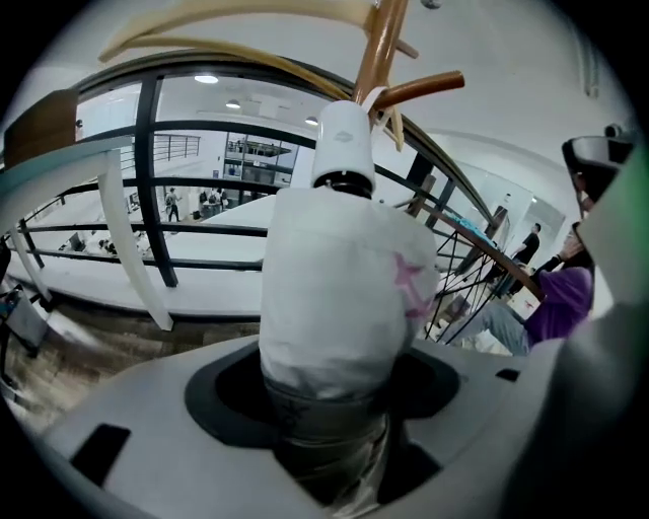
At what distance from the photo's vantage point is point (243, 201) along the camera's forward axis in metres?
6.172

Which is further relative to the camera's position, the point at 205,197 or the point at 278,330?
the point at 205,197

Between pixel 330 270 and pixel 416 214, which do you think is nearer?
pixel 330 270

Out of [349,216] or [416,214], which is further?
[416,214]

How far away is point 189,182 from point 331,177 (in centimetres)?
55.6

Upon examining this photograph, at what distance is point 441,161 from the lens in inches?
22.72

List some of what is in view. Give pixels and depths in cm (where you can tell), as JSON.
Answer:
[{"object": "peg", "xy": [421, 89]}, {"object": "folded white umbrella", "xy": [335, 284], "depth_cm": 5.8}, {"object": "brown coat rack", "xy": [380, 51]}]

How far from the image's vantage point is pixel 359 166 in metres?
0.080

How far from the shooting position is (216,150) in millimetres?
4290

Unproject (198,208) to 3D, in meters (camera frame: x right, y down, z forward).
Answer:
(-5.257, -2.148, 5.156)

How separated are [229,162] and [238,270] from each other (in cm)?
700.0

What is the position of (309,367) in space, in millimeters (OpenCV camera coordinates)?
(-7, 49, 61)

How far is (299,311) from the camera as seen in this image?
0.061m

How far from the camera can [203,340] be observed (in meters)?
0.576

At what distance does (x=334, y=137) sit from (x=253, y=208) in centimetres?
220.1

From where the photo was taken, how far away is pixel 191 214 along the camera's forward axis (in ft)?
16.582

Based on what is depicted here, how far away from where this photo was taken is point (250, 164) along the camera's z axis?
17.975ft
